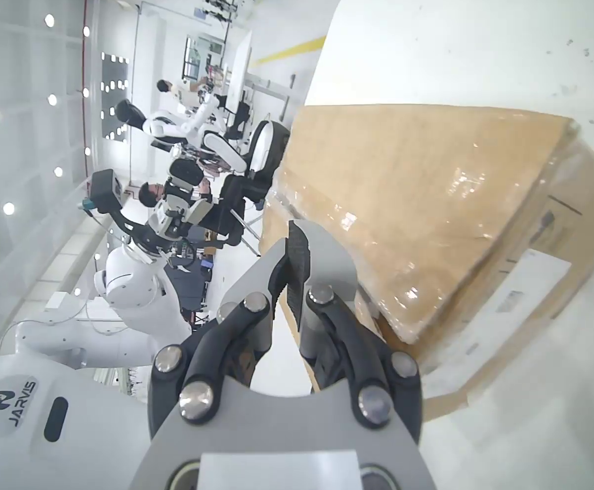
Depth reading at the box seen at column 403, row 184?
139 millimetres

Depth reading at the spot at pixel column 323, row 201?
222 millimetres

Depth reading at the spot at pixel column 372, row 249?
156 millimetres

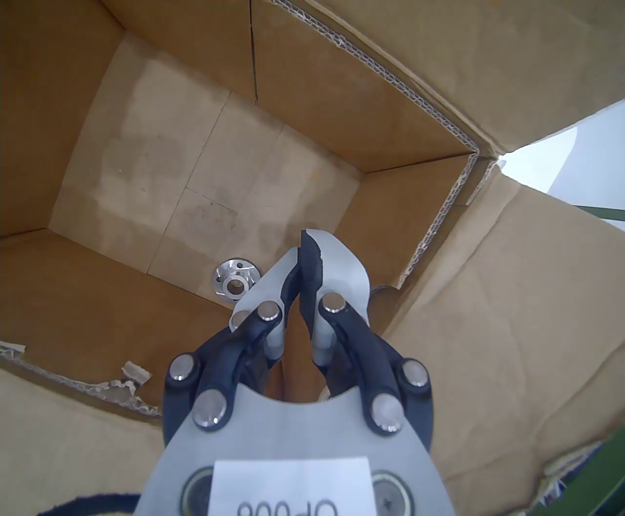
Depth reading at the small round metal flange seen at column 236, row 281?
269 millimetres

Depth reading at the spot at pixel column 484, row 316?
124 millimetres

Depth reading at the spot at pixel column 77, row 353?
146 millimetres

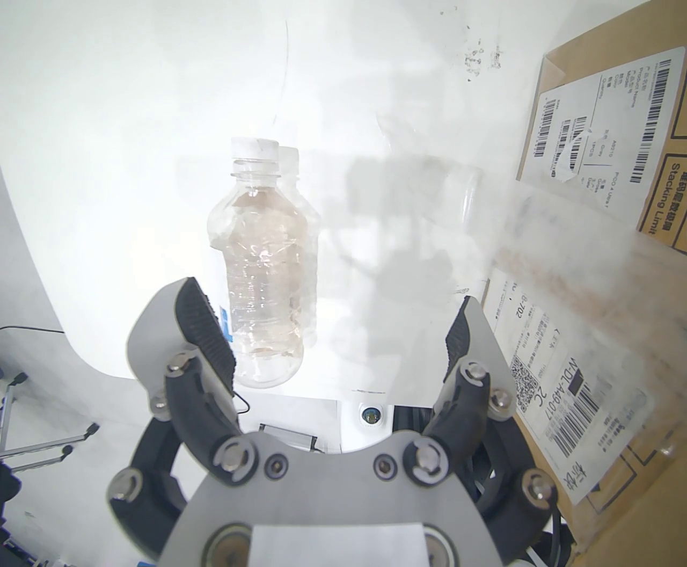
Depth reading at the spot at pixel column 77, row 46?
162 millimetres

Depth reading at the spot at pixel column 525, row 392?
158 millimetres

Depth reading at the spot at pixel column 590, row 120?
115 millimetres

